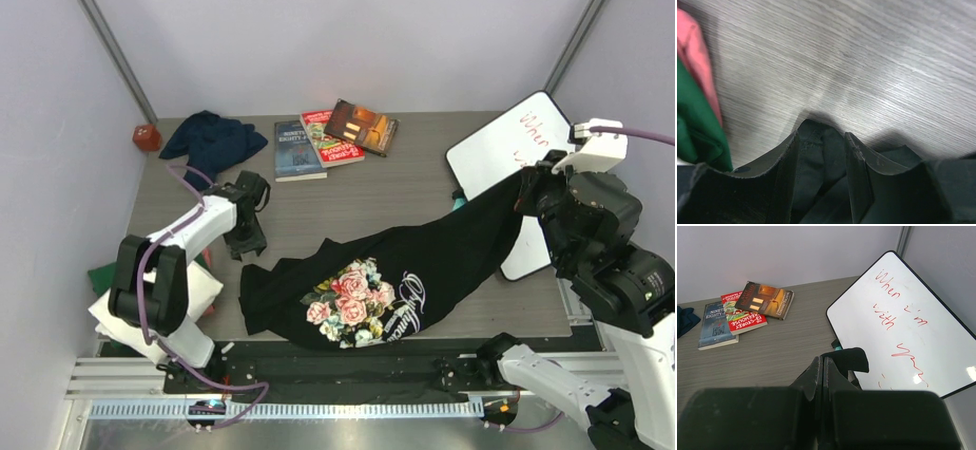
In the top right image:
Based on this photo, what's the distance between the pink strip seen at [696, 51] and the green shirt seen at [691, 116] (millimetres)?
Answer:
I get 53 mm.
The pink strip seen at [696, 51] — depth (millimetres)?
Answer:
I'd say 137 mm.
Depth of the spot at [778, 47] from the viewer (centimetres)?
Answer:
Somewhere near 14.6 cm.
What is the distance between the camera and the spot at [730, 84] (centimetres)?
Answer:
It's roughly 16.8 cm from the lens.
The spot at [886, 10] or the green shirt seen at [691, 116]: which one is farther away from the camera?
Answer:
The green shirt seen at [691, 116] is further away.
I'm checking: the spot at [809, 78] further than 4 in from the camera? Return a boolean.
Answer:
True
